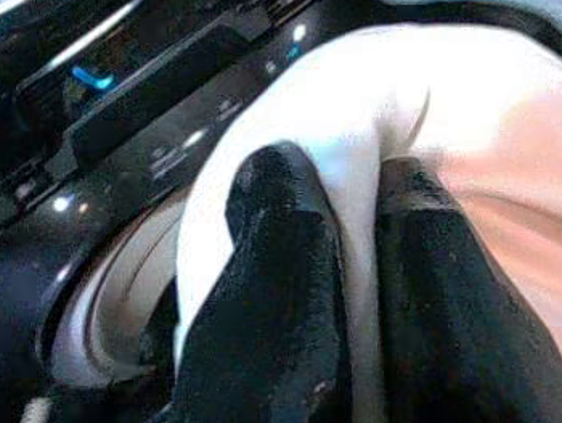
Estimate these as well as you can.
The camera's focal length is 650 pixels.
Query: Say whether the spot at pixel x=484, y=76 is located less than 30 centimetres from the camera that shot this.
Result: yes
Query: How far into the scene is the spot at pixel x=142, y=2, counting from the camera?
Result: ~59.1 centimetres
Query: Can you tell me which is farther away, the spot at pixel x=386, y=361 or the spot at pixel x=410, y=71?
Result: the spot at pixel x=410, y=71
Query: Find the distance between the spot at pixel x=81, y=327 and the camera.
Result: ~65.8 centimetres
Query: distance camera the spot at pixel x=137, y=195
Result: ~69.6 centimetres
